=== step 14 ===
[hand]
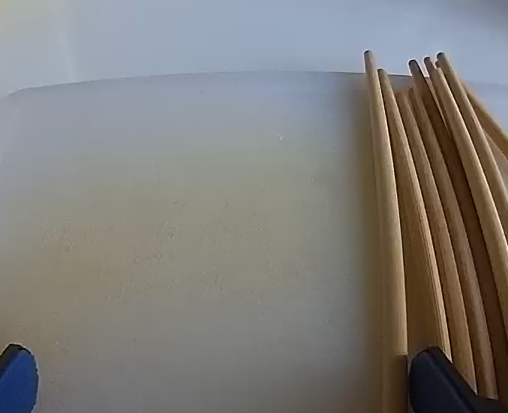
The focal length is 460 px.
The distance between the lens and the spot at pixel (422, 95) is 18 centimeters.
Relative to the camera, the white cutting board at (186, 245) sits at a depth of 14 centimeters.
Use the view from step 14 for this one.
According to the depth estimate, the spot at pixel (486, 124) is 17 centimeters from the camera.
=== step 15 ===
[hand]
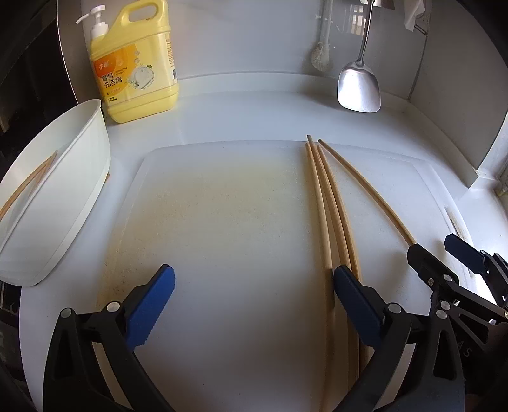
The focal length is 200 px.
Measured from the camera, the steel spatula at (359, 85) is 25 centimeters away.
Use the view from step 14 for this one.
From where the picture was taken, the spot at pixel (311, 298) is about 13 centimeters away.
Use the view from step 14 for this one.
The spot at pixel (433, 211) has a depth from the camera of 14 centimeters.
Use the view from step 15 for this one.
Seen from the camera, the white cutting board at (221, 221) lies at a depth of 14 centimeters.
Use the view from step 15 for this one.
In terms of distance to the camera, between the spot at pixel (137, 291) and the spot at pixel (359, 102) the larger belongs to the spot at pixel (359, 102).
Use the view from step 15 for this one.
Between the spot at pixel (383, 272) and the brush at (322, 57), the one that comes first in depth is the spot at pixel (383, 272).
